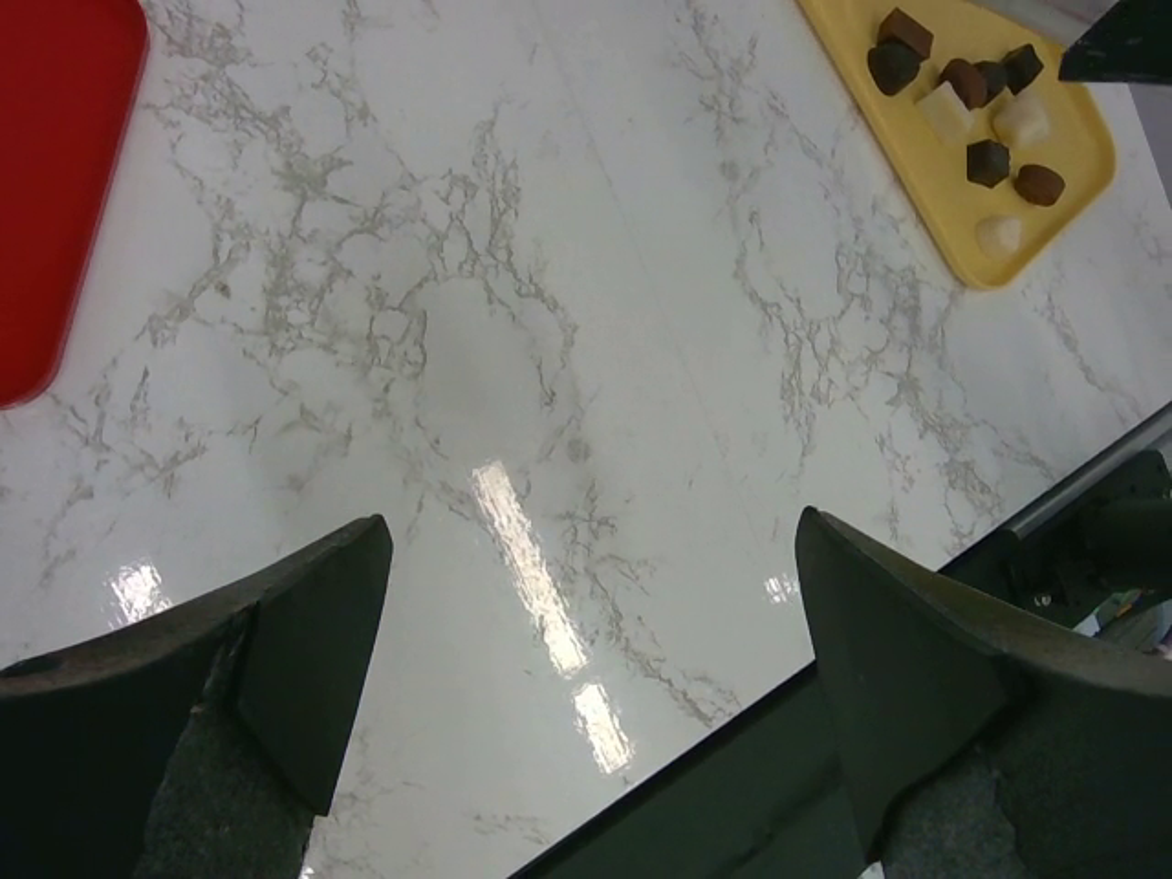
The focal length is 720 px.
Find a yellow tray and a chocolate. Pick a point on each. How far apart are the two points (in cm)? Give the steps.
Yellow tray: at (971, 32), depth ≈ 52.1 cm
Chocolate: at (986, 154), depth ≈ 49.3 cm
Difference in the image plane ≈ 10.1 cm
Depth difference = 52.1 - 49.3 = 2.8 cm
Distance = √(difference in the image plane² + depth difference²) = √(10.1² + 2.8²) = 10.5 cm
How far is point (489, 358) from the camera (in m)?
0.353
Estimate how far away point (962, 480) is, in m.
0.478
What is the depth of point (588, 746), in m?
0.355
